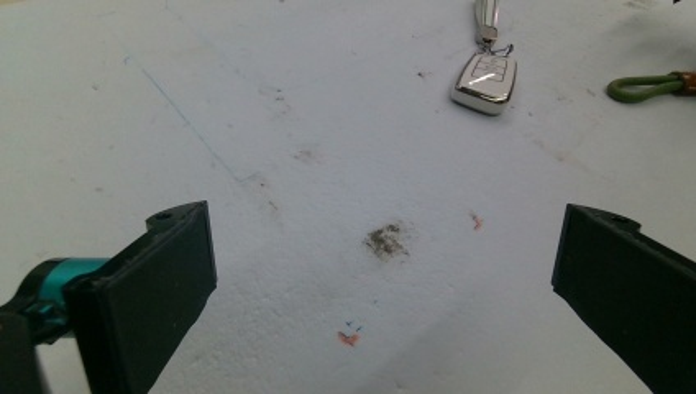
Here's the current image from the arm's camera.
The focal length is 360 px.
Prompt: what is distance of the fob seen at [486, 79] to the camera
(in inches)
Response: Its depth is about 10.4 inches.

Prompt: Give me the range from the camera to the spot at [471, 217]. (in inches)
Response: 8.1 inches.

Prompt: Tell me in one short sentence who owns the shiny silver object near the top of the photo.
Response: The photo can't show who owns it.

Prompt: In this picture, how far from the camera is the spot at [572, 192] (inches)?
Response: 8.9 inches from the camera.

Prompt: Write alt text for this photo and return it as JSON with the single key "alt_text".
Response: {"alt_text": "Two black gripper jaws over a smudged white surface, with a shiny silver fob and a green cord loop near the top right."}

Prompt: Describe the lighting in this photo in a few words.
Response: Dim and soft, with faint shadows.

